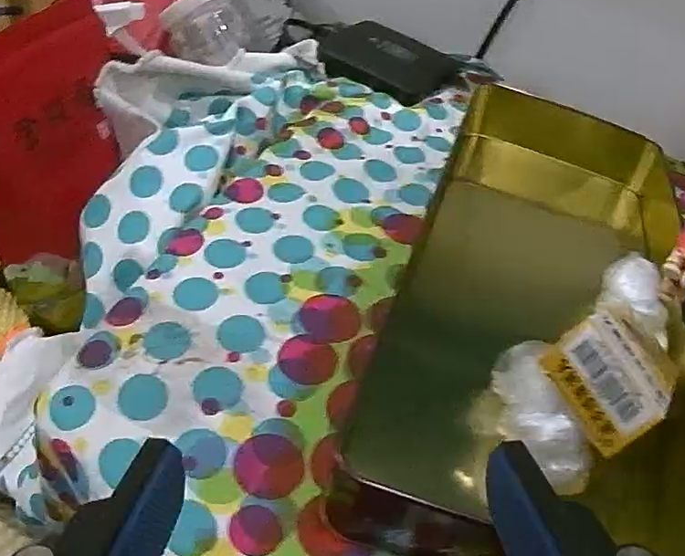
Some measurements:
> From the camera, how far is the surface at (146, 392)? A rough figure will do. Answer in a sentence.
The estimated depth of the surface at (146, 392) from the camera is 25 centimetres.
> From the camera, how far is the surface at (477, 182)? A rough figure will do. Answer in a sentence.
The estimated depth of the surface at (477, 182) from the camera is 39 centimetres.
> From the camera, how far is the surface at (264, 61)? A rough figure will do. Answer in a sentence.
The estimated depth of the surface at (264, 61) from the camera is 45 centimetres.
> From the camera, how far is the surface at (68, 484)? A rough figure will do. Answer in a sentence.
The estimated depth of the surface at (68, 484) from the camera is 23 centimetres.
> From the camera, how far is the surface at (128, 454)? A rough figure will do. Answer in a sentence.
The estimated depth of the surface at (128, 454) from the camera is 22 centimetres.
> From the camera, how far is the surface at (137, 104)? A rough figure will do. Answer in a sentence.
The estimated depth of the surface at (137, 104) from the camera is 41 centimetres.
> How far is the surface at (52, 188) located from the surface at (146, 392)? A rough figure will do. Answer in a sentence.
From the surface at (52, 188) to the surface at (146, 392) it is 20 centimetres.
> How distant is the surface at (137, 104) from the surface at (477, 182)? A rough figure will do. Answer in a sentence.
The real-world distance between the surface at (477, 182) and the surface at (137, 104) is approximately 27 centimetres.
